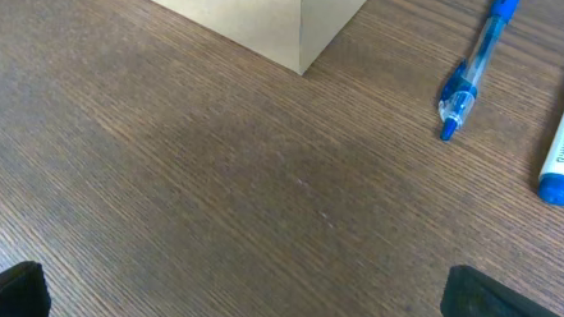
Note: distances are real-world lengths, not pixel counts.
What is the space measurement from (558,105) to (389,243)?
0.12 meters

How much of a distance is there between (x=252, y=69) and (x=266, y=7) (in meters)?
0.04

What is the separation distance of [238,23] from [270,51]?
25mm

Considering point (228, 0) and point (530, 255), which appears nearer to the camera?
point (530, 255)

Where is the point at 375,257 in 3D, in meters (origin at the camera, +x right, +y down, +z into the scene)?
(0.040, 0.043, 0.190)

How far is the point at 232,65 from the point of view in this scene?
244 millimetres

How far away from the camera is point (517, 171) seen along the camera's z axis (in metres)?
0.21

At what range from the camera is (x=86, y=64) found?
249 millimetres

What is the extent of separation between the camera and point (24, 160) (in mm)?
218

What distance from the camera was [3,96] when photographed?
0.783 ft

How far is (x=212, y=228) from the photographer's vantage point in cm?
19.8

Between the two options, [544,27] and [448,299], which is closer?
[448,299]

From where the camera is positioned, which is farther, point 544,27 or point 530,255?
point 544,27

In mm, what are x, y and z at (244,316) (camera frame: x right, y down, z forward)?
(-16, 67, 180)

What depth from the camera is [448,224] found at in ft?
0.65

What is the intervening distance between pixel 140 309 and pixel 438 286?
12.8cm

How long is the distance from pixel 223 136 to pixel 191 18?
92 mm

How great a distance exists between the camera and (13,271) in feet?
0.27

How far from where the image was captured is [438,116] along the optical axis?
0.22m

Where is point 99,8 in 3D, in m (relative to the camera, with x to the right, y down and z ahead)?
(-0.128, -0.105, 0.272)

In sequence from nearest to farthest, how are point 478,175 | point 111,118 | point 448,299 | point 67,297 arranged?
point 448,299 → point 67,297 → point 478,175 → point 111,118

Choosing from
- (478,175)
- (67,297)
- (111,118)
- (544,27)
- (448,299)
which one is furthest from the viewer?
(544,27)

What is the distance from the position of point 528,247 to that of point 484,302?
0.13 m
